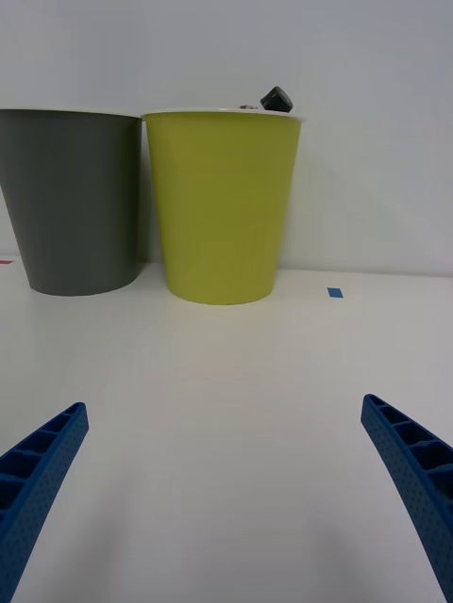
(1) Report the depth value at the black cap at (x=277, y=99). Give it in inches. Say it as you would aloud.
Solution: sixteen inches
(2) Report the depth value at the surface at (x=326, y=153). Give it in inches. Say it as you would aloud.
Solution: twenty-two inches
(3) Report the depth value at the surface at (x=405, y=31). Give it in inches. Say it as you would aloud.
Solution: nineteen inches
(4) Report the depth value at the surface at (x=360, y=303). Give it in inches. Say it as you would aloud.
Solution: twenty inches
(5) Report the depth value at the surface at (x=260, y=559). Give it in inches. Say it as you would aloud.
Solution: seven inches
